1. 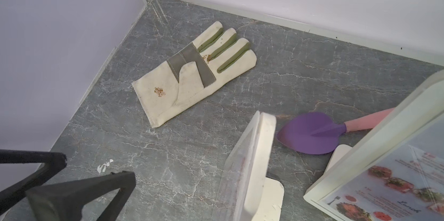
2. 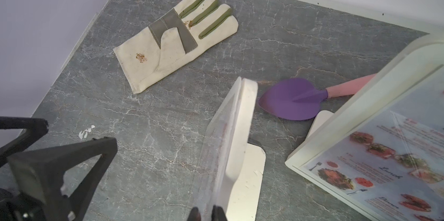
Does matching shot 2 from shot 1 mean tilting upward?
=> No.
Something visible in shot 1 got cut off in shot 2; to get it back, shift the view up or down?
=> Up.
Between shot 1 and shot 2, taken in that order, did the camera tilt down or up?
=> Down.
